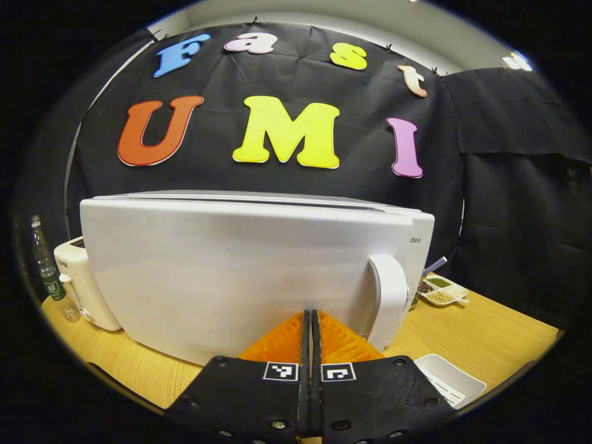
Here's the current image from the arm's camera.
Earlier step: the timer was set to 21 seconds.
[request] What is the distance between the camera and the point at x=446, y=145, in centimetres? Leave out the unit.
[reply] 65.1
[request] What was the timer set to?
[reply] 21 seconds
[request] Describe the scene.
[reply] A gripper with orange fingers points at a large white appliance on a wooden table. A bottle and another white appliance are to the left, and a divided dish of food and a white tray are to the right. Colorful letters hang on a black curtain behind.
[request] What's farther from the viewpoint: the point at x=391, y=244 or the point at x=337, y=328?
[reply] point at x=391, y=244
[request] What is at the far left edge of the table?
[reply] It is a clear bottle with a green label.
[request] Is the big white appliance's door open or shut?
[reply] The door is shut.
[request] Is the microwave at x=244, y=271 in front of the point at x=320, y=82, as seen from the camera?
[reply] Yes
